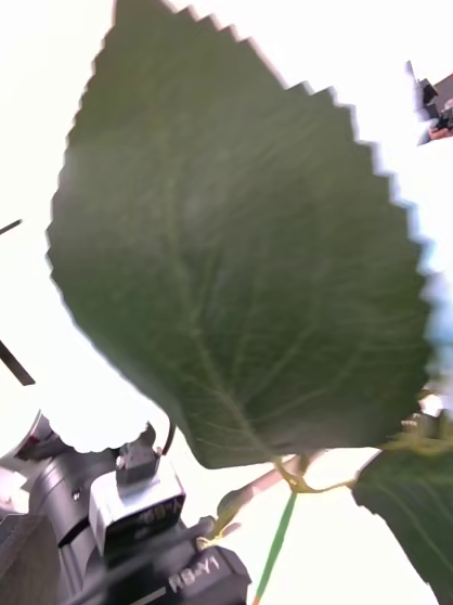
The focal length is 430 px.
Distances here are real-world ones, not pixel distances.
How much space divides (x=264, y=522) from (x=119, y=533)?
1.417 feet

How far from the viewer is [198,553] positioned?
24.3 cm

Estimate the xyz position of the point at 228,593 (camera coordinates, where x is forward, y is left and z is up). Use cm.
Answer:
(22.9, -0.1, -16.1)

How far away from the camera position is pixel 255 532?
1.869ft

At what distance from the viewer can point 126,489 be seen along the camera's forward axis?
20.0 centimetres

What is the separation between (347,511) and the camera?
1.690 feet

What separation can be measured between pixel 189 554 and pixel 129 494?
71mm

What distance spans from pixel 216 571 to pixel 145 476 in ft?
0.26

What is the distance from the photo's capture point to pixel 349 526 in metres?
0.49

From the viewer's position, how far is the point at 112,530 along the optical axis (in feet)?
0.65

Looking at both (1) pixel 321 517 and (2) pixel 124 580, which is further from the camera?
(1) pixel 321 517

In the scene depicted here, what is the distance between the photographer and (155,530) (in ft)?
0.73

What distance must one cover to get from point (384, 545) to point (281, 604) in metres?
0.13

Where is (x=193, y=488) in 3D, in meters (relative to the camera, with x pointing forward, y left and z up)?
(0.733, 0.058, -0.325)

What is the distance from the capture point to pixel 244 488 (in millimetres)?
654

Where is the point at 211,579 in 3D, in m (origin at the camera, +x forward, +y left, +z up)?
(0.226, 0.008, -0.151)

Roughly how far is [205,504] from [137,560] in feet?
1.62

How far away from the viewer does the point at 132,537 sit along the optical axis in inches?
8.43
